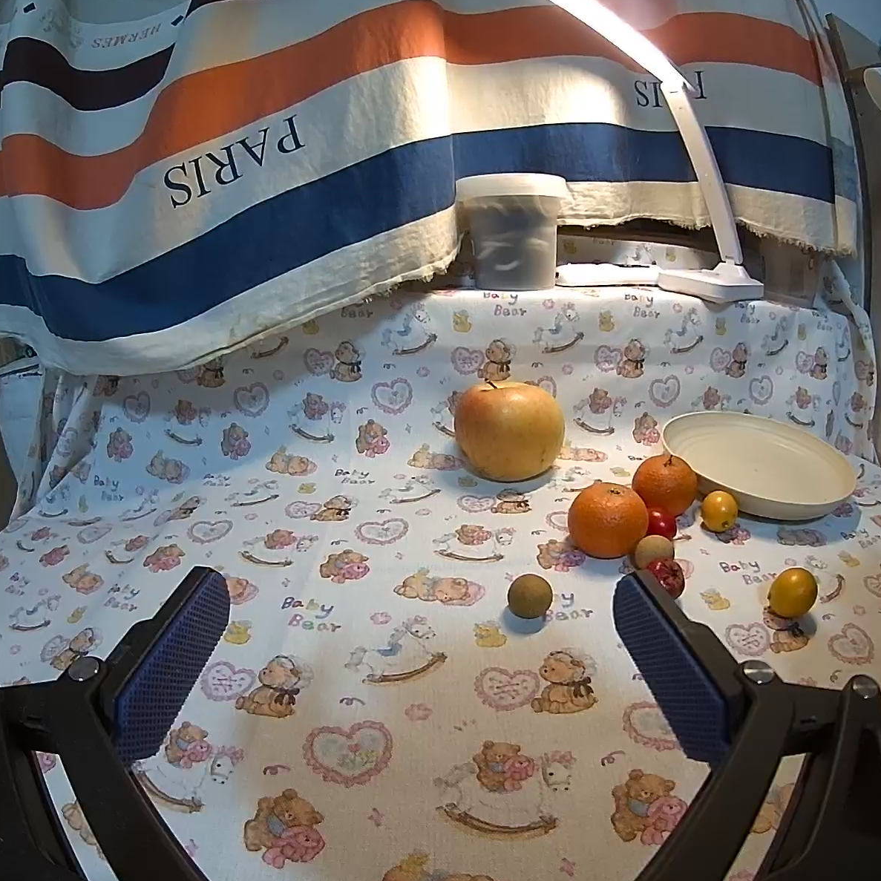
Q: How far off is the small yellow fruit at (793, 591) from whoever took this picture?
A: about 17.1 centimetres
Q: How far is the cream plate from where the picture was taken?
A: about 31.3 centimetres
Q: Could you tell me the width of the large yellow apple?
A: about 8.5 centimetres
